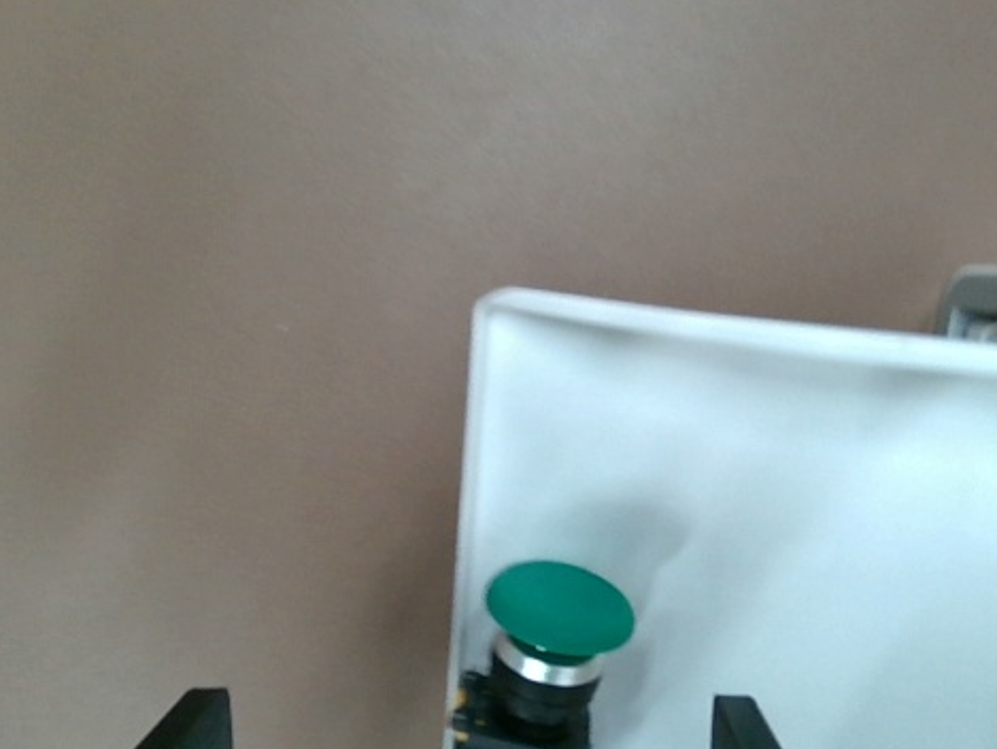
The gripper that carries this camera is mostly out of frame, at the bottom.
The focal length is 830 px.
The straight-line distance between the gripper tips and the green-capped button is 2 inches.
